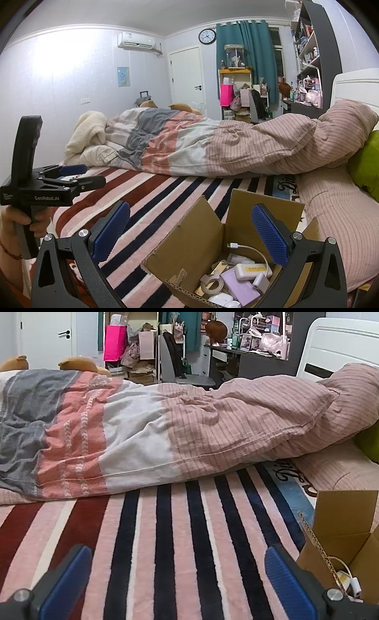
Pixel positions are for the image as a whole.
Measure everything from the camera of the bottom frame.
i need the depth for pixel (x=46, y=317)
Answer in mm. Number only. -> 2156
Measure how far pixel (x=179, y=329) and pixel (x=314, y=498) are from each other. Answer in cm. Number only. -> 240
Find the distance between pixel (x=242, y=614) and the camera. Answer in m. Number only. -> 0.28
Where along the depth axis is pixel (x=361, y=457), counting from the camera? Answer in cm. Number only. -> 58
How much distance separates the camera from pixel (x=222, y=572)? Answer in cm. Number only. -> 35
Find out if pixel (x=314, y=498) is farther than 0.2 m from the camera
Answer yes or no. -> Yes.
